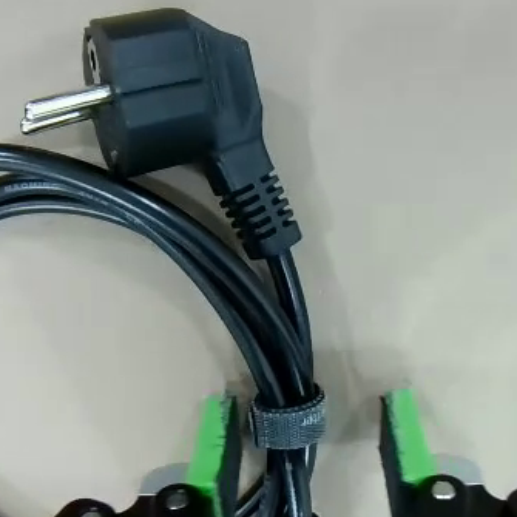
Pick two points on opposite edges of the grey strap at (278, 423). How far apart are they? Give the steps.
True size ≈ 1.9 cm
Edges: (251, 429), (324, 414)
Apparent size = √((324 − 251)² + (429 − 414)²) = 75 px
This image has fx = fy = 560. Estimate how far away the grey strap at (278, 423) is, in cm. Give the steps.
Distance = focal length × true size / apparent size = 560 × 1.9 / 75 = 14.2 cm
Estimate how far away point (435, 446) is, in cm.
16.4
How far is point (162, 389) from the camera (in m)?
0.155
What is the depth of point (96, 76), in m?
0.113
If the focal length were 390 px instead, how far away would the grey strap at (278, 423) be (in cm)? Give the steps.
Distance = focal length × true size / apparent size = 390 × 1.9 / 75 = 9.9 cm
